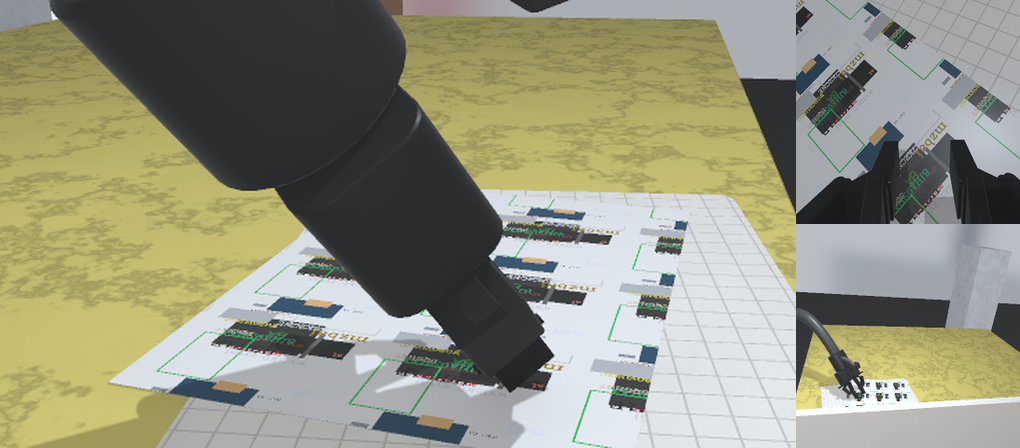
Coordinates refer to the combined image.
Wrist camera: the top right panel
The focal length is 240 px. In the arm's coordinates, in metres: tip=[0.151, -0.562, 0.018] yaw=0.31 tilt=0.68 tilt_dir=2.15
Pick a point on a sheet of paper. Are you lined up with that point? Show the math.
Sheet of paper: at (859, 99)
Going straight down, the gripper lands at: (928, 158)
Offset right in the image ≈ -0.052 m
Offset up in the image ≈ 0.044 m
Image right, in the arm's axes = (cos(yaw), sin(yaw)) = (cos(0.31), sin(0.31)) = (0.952, 0.305)
Image up, in the arm's axes = (-sin(yaw), cos(yaw)) = (-0.305, 0.952)
Move = offset right × image right + offset up × image up = -0.052 × (0.952, 0.305) + 0.044 × (-0.305, 0.952) = (-0.063, 0.026) m
New position = tip + move = (0.151, -0.562) + (-0.063, 0.026) = (0.088, -0.536) m
Distance to move = √((-0.063)² + 0.026²) = 0.068 m
Lined up (within 0.02 m)? 0.068 ≥ 0.02, so no
